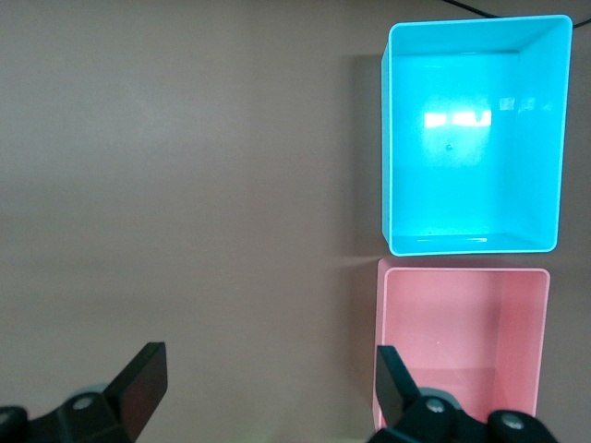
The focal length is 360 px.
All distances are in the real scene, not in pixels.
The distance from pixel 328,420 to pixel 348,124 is 54.4 cm.
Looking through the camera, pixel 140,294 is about 64.9 cm away.
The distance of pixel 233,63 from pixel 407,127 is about 30.9 cm.
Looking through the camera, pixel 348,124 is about 59.7 cm away.
